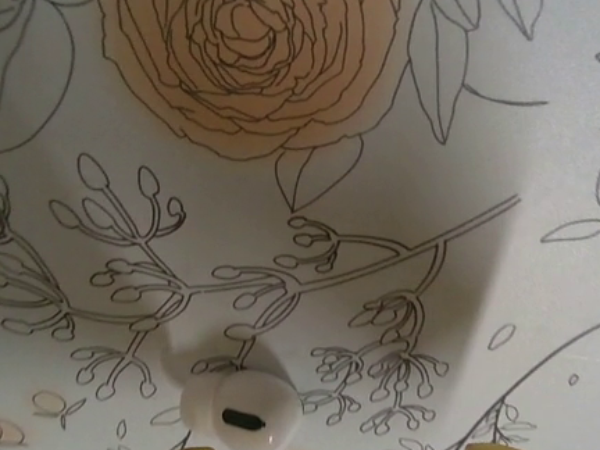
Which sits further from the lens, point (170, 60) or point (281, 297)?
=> point (281, 297)
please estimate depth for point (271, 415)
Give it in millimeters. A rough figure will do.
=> about 95 millimetres
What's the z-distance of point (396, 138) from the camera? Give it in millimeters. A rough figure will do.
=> about 78 millimetres
